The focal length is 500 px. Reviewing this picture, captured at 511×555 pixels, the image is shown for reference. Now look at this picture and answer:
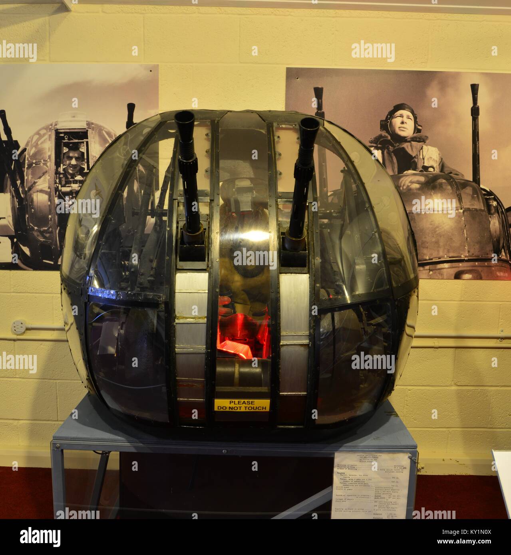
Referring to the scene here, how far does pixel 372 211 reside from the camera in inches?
66.0

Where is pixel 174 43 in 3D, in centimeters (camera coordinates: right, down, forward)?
(-47, -135, 289)

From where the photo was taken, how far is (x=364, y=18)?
2.88 m

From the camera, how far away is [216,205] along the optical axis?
1563 mm

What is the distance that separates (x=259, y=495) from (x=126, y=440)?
2.22ft

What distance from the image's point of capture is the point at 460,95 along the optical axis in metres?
2.95

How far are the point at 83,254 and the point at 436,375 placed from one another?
236 centimetres

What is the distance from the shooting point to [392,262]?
64.6 inches

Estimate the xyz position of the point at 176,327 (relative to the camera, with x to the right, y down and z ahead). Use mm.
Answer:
(-236, 149, 1500)

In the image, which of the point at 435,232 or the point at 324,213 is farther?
the point at 435,232

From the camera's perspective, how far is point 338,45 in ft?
9.54

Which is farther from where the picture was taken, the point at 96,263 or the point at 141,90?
the point at 141,90

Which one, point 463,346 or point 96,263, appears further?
point 463,346

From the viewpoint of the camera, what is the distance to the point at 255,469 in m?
2.08

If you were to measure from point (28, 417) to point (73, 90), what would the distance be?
2030 millimetres

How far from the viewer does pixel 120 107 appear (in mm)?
2922

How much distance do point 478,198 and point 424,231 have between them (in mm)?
377

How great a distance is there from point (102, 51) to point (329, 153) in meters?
1.72

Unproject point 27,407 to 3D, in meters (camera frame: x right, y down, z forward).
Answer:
(-1.44, 0.82, 3.18)

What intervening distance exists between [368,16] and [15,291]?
8.70 ft

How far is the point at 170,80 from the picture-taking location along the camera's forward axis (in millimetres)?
2924
